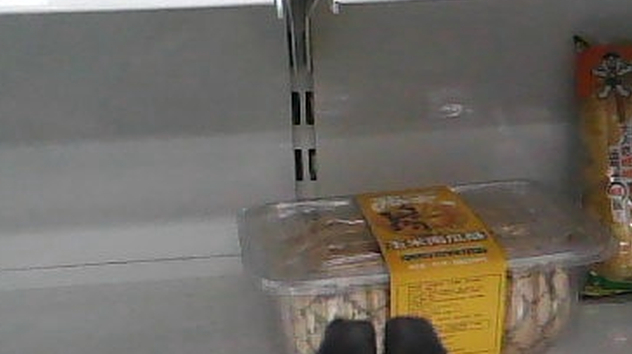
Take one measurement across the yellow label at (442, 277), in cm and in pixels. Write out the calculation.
Actual span ~ 7.3 cm
Edge pixels: (392, 293), (505, 259)
Span in the image = sqrt((505 - 392)**2 + (293 - 259)**2) = 118 px
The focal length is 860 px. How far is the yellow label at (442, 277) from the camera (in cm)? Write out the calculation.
Depth = focal length * actual span / span in the image = 860 * 7.3 / 118 = 53.2 cm
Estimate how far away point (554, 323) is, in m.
0.575
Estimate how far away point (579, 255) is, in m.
0.546
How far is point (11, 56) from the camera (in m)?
0.671
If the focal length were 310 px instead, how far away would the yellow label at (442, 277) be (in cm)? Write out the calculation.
Depth = focal length * actual span / span in the image = 310 * 7.3 / 118 = 19.2 cm
